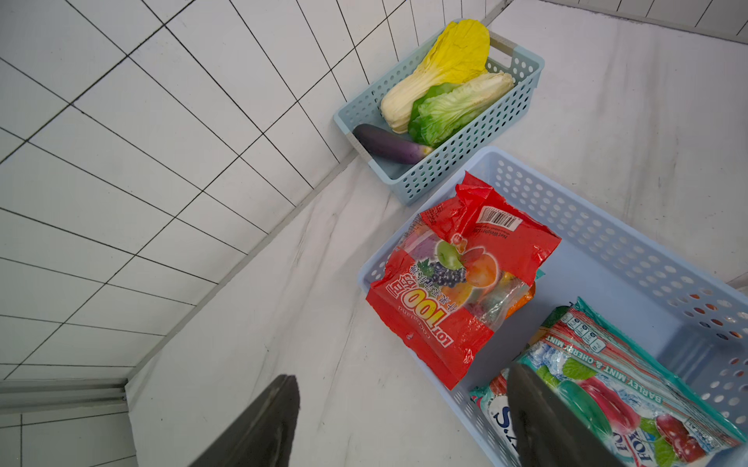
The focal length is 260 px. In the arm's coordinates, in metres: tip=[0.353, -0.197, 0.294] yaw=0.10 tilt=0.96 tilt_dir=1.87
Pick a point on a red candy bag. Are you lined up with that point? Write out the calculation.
Red candy bag: at (471, 251)
Going straight down, the gripper lands at: (439, 378)
Offset right in the image ≈ 0.046 m
Offset up in the image ≈ 0.106 m
Image right, in the arm's axes = (cos(yaw), sin(yaw)) = (cos(0.10), sin(0.10)) = (0.995, 0.100)
Image up, in the arm's axes = (-sin(yaw), cos(yaw)) = (-0.100, 0.995)
Move = offset right × image right + offset up × image up = 0.046 × (0.995, 0.100) + 0.106 × (-0.100, 0.995) = (0.035, 0.110) m
New position = tip + move = (0.353, -0.197) + (0.035, 0.110) = (0.388, -0.087) m
Length of the move = √(0.035² + 0.110²) = 0.115 m
Lined up (within 0.02 m)? 0.115 ≥ 0.02, so no
